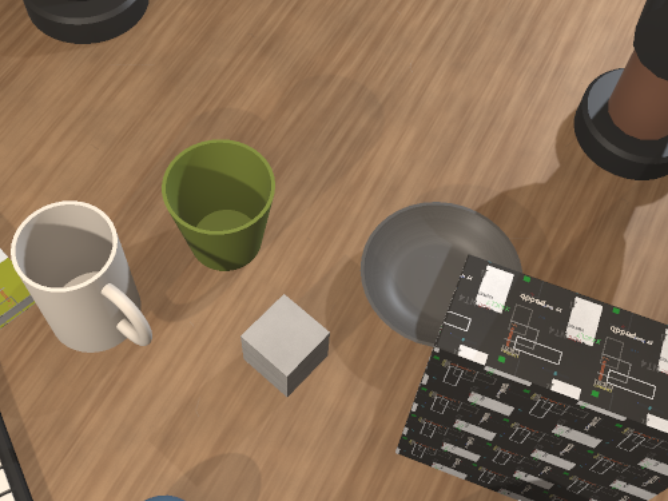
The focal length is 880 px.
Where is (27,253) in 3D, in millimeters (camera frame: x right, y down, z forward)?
(-223, 2, 646)

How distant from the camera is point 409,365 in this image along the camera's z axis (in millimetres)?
710

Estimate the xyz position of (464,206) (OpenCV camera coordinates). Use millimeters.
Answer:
(117, -39, 783)

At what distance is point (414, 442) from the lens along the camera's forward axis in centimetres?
63.7

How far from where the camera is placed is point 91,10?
2.713ft

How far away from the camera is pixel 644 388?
476mm

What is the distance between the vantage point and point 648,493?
55.0 centimetres

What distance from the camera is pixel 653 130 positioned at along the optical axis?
0.770m

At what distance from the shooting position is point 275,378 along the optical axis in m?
0.678

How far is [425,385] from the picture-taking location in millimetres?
536

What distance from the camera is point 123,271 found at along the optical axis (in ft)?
2.133
